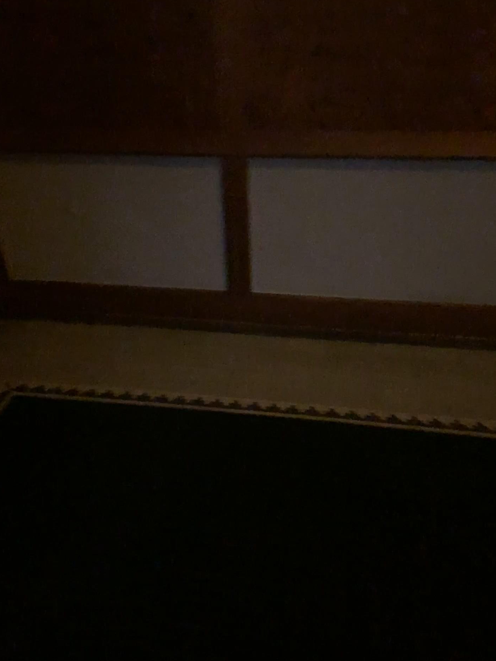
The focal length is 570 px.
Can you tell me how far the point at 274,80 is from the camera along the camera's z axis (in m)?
2.22

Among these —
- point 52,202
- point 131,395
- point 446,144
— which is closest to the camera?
point 446,144

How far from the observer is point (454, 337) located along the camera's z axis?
104 inches

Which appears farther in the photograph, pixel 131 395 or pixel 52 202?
pixel 52 202

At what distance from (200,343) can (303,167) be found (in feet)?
3.16

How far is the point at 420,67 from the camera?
2.11 meters

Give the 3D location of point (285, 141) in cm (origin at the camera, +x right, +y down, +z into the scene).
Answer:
(15, -79, 234)

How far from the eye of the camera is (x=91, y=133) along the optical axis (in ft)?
8.12

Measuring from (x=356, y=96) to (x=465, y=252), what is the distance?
817 millimetres

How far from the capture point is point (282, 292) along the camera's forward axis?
273cm

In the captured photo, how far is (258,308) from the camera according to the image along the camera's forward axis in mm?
2778

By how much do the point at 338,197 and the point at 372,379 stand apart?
81 cm

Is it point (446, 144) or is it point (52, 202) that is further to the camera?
point (52, 202)

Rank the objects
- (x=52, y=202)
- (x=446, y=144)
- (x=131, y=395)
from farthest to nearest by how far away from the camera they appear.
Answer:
(x=52, y=202) → (x=131, y=395) → (x=446, y=144)

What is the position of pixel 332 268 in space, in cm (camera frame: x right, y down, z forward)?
(39, -29, 262)

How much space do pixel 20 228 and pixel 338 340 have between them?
1.67 m

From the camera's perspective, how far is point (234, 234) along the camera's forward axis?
2.59 metres

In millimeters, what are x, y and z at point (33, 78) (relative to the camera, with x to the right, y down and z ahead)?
(-912, -1073, 2393)

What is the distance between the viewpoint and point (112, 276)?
2.86 m

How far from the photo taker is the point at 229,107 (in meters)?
2.31

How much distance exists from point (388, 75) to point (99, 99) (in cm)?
119

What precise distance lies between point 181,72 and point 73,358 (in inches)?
53.5
